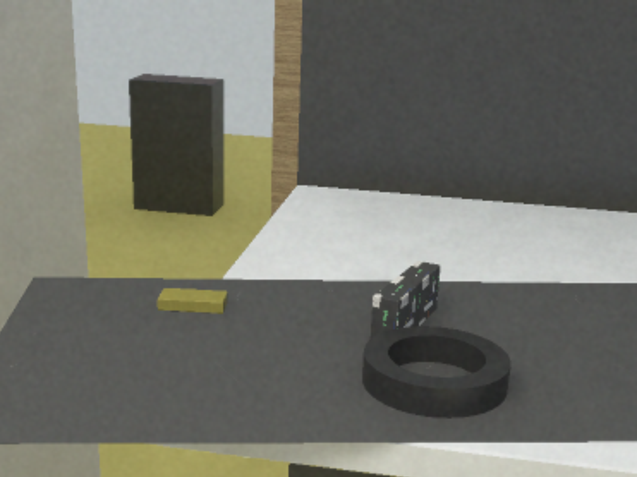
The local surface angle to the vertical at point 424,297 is 0°.
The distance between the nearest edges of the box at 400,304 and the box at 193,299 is 5.6 inches.
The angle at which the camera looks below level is 18°.
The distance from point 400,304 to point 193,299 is 7.7 inches.
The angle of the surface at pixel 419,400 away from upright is 0°.
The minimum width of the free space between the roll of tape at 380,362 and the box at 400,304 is 0.3 inches.
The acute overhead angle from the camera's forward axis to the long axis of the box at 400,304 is 25°.
